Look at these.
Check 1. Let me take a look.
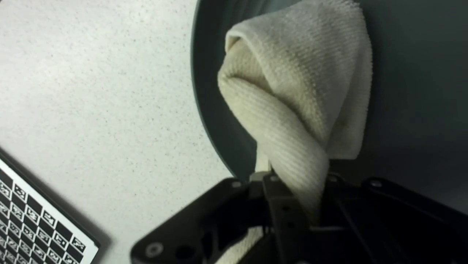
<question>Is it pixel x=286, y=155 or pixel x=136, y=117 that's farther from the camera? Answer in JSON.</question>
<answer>{"result": "pixel x=136, y=117"}</answer>
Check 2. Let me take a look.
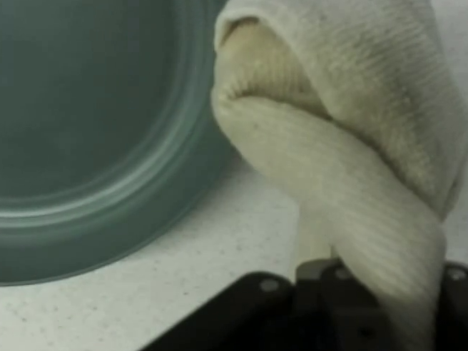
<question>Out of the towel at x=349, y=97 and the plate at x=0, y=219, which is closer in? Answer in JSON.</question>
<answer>{"result": "towel"}</answer>
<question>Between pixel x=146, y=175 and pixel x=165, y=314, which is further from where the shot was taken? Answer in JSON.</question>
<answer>{"result": "pixel x=165, y=314"}</answer>
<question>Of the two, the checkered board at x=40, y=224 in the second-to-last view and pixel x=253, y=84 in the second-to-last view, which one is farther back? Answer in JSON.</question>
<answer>{"result": "checkered board at x=40, y=224 in the second-to-last view"}</answer>
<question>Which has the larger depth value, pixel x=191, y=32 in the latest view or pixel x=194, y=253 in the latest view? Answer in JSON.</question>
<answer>{"result": "pixel x=194, y=253 in the latest view"}</answer>
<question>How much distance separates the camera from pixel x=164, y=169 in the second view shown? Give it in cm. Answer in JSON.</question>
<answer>{"result_cm": 26.8}</answer>
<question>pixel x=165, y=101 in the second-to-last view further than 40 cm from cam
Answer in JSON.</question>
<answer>{"result": false}</answer>
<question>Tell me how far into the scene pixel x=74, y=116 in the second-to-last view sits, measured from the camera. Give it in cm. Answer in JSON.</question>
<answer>{"result_cm": 31.1}</answer>
